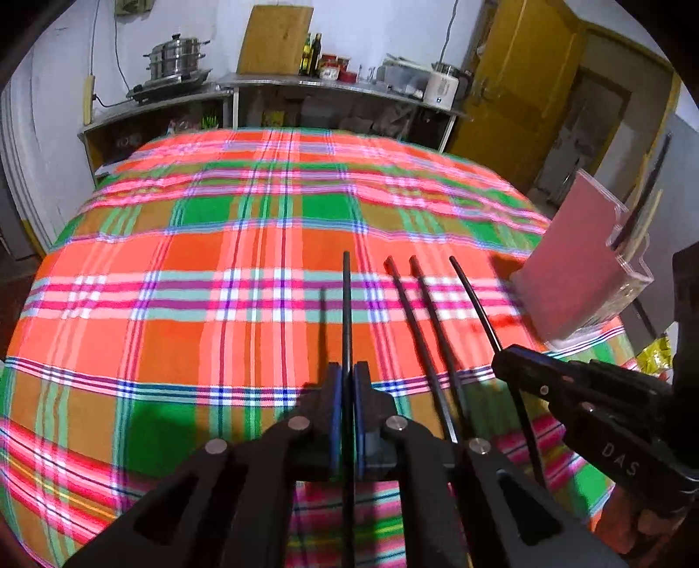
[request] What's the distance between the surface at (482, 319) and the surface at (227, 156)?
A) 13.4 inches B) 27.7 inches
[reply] A) 13.4 inches
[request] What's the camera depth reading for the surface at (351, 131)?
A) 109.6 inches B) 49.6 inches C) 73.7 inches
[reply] B) 49.6 inches
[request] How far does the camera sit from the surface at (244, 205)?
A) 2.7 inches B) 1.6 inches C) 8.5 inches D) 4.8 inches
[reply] C) 8.5 inches
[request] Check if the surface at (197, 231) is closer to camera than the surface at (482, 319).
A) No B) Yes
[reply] A) No
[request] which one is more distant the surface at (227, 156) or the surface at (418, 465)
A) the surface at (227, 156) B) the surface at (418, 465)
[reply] A) the surface at (227, 156)
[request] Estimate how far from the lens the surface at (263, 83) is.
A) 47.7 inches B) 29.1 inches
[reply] B) 29.1 inches
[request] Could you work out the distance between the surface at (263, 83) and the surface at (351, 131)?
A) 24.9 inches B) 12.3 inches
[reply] A) 24.9 inches
